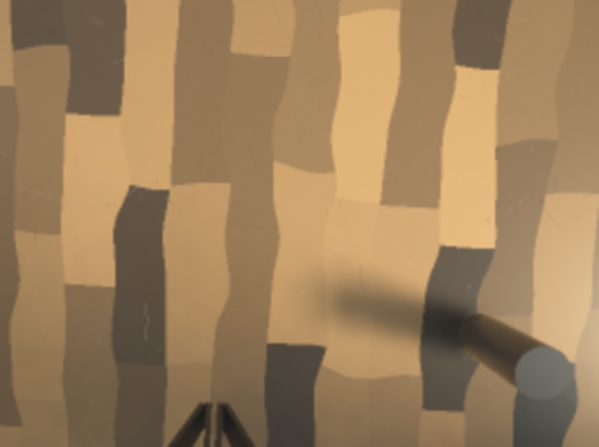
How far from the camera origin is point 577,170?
0.316 m

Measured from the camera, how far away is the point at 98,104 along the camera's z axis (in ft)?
0.959

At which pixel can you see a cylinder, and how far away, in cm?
(516,357), 25.4 cm

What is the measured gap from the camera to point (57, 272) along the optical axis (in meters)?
0.294

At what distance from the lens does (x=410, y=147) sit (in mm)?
308

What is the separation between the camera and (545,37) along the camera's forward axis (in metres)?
0.311

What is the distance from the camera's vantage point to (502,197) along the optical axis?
12.33 inches

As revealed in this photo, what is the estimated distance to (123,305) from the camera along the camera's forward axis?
29.8 centimetres

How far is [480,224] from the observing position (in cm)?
31.3
